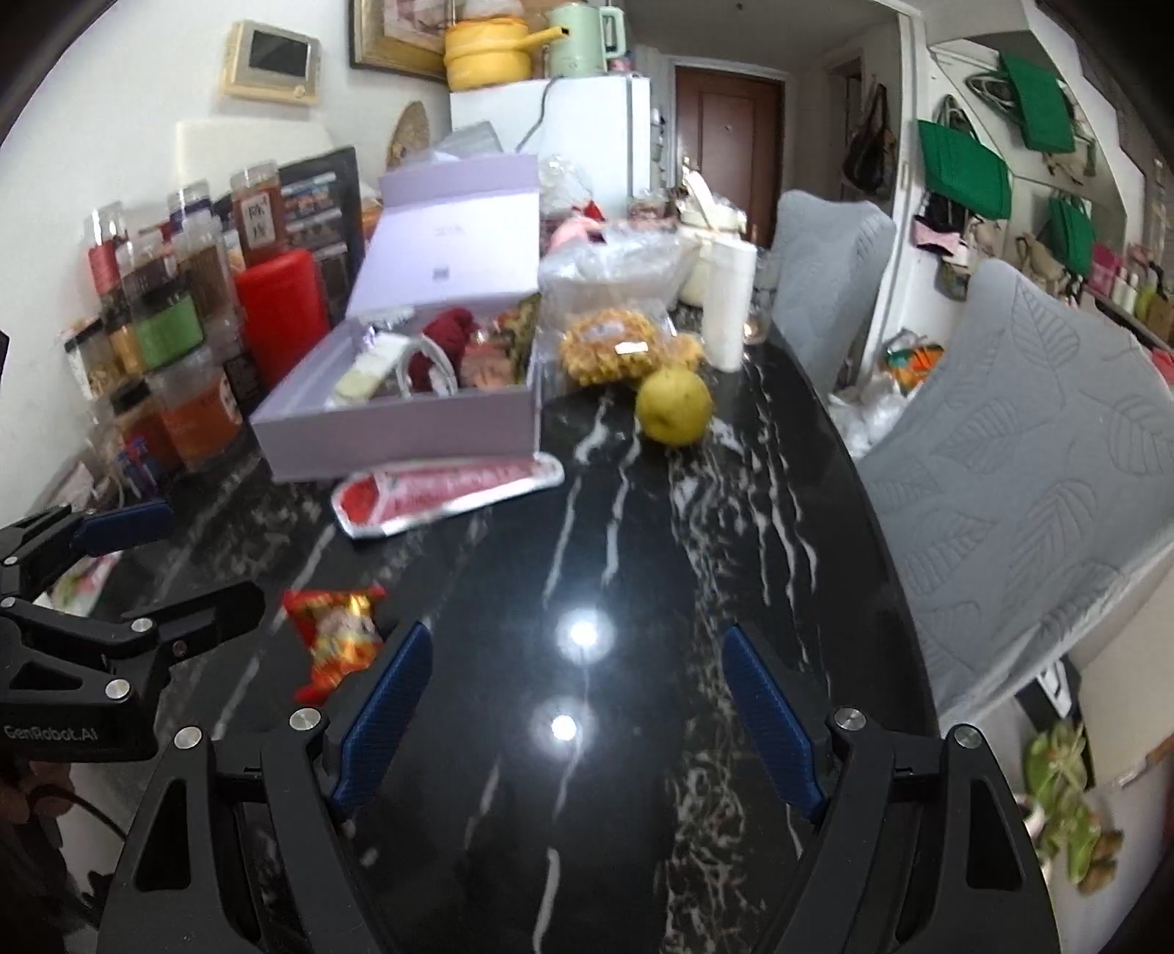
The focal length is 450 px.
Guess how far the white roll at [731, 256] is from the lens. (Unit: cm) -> About 35.4cm
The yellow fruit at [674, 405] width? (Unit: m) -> About 0.053m
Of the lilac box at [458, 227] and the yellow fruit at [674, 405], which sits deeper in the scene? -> The lilac box
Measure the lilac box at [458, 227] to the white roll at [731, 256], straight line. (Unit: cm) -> About 33.7cm
